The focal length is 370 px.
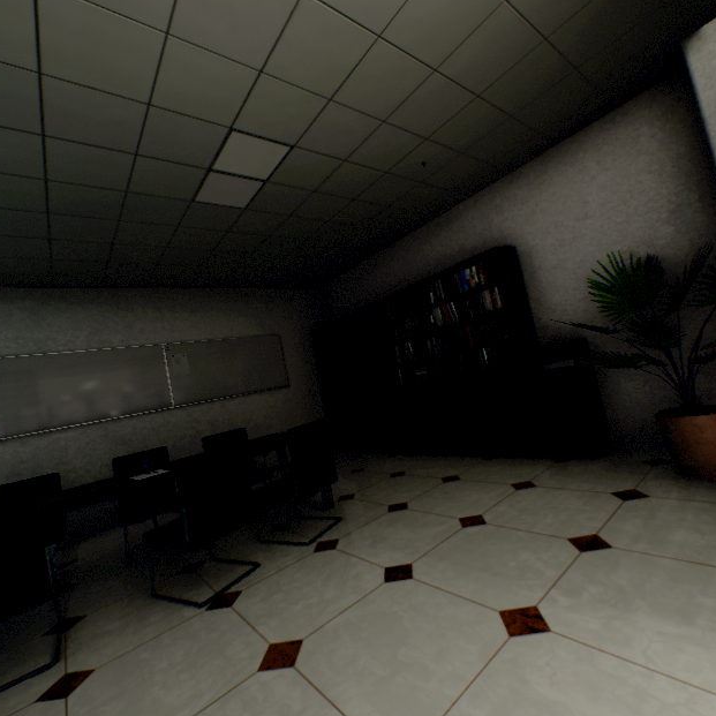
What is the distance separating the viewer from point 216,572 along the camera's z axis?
2627 millimetres

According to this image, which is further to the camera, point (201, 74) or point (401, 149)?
point (401, 149)

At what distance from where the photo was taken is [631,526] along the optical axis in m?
2.10

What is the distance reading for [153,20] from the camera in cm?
176

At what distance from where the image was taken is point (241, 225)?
393cm

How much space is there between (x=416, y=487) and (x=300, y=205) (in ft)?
10.0

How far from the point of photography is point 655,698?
112cm

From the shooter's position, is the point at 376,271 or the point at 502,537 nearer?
the point at 502,537

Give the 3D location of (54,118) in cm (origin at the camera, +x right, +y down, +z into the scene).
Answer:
(-179, -142, 218)

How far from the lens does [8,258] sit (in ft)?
11.9

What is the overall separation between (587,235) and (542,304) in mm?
756

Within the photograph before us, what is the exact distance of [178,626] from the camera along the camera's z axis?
80.3 inches

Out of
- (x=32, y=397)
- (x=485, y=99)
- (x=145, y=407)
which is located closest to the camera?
(x=485, y=99)

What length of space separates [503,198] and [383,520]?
3560 mm

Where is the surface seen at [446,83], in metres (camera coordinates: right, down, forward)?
(0.61, -1.89, 2.54)

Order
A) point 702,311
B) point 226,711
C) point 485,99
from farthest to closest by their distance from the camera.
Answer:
point 702,311, point 485,99, point 226,711

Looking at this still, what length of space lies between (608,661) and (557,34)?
3.28 m

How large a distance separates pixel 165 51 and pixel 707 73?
3453 millimetres

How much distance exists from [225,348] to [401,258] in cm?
299

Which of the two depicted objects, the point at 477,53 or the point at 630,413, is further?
the point at 630,413

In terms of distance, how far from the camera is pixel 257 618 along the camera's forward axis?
1959 millimetres

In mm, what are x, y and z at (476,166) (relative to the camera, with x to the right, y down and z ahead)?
(1198, -1934, 3722)

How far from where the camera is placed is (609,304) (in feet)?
8.33
